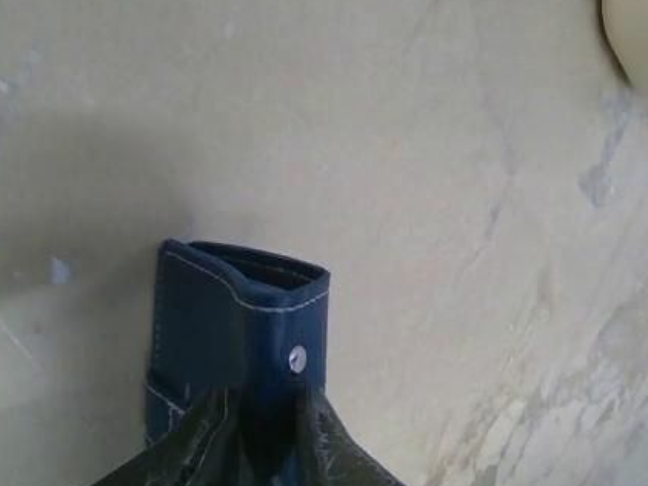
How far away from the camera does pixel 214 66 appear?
0.617ft

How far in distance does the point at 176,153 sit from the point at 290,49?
0.158 ft

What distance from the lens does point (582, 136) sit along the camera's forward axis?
0.321 meters

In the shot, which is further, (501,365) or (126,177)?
(501,365)

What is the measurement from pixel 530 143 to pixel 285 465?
0.207 m

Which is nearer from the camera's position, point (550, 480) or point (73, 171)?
point (73, 171)

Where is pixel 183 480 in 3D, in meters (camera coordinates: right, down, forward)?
(-0.019, 0.032, 0.087)

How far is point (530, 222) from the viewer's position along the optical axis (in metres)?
0.311

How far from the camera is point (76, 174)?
17.0 cm

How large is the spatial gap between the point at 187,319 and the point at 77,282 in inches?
1.42

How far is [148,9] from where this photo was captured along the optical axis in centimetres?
17.2

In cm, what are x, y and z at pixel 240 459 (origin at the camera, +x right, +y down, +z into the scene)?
(-1.7, 4.4, 13.1)

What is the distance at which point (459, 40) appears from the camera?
25.0 cm

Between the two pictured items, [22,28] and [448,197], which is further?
[448,197]

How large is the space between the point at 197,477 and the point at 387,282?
0.573ft

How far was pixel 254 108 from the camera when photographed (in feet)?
0.656

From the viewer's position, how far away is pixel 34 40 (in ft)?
0.512
